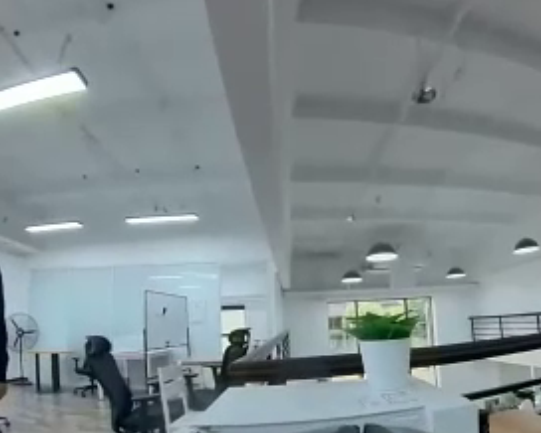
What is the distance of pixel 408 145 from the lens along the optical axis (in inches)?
179.99

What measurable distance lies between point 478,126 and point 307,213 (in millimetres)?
3756

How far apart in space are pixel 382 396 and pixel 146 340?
5.242 metres

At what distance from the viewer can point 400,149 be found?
4.668m

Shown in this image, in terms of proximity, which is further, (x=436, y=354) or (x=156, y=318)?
(x=156, y=318)

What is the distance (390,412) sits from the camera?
376 mm

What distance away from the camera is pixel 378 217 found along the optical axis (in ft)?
20.076

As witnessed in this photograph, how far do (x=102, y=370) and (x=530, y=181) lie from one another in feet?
24.819

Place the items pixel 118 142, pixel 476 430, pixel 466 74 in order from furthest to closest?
pixel 118 142 > pixel 466 74 > pixel 476 430

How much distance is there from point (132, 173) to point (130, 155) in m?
0.654

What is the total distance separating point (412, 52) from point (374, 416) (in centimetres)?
372.3

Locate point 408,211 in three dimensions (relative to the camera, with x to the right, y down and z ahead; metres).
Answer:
(2.852, -0.186, 5.911)

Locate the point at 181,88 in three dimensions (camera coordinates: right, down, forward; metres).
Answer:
(-1.133, -1.597, 3.876)

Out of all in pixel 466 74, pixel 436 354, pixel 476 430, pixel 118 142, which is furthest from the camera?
pixel 118 142

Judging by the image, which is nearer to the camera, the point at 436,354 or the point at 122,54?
the point at 436,354

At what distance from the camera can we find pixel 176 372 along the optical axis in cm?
252.9

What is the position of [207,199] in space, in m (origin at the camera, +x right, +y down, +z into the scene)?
(-1.267, -0.352, 6.402)

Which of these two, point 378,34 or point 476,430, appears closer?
point 476,430

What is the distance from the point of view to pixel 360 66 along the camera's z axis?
3389 mm

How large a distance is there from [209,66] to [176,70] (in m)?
0.395

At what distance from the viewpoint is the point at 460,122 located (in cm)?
394.0

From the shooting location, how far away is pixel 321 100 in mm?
4011

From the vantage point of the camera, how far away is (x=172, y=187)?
6.126 meters
